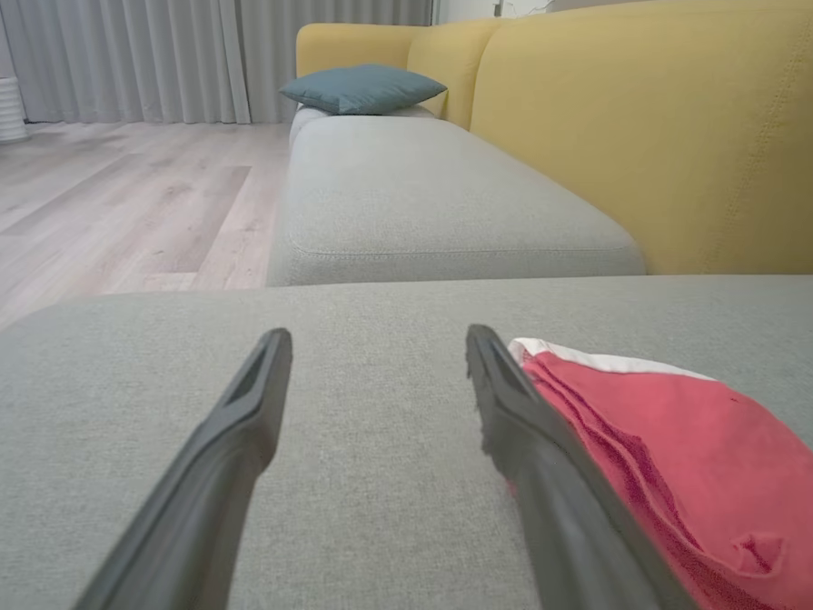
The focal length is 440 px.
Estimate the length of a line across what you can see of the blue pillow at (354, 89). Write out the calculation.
True span ≈ 64.3 cm
Edges: (282, 89), (446, 89)
Span in the image = 446 - 282 = 164 px
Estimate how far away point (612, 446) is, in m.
0.169
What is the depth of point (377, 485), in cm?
22.6
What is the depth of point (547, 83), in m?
1.017
